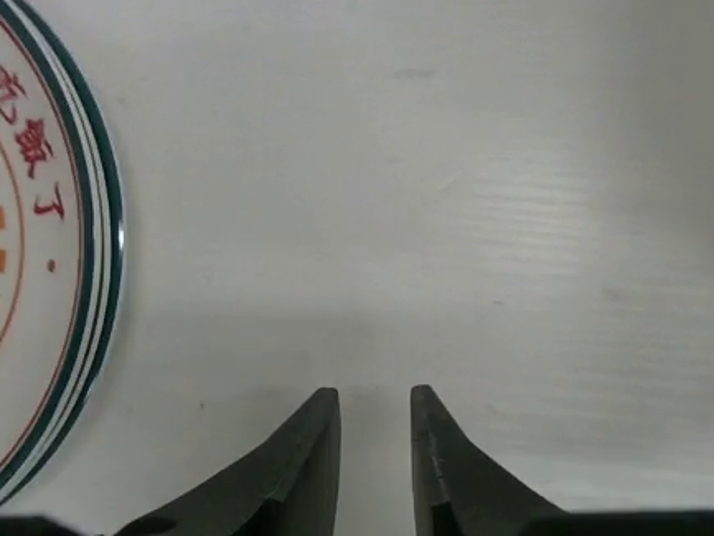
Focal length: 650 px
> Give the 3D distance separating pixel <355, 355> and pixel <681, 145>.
approx. 10.5cm
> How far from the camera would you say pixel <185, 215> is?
approx. 19.3cm
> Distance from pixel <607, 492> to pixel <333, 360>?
approx. 8.4cm
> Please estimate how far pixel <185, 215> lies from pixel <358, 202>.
approx. 5.1cm
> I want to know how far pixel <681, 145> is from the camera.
approx. 17.2cm
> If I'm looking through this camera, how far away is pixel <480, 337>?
approx. 17.8cm
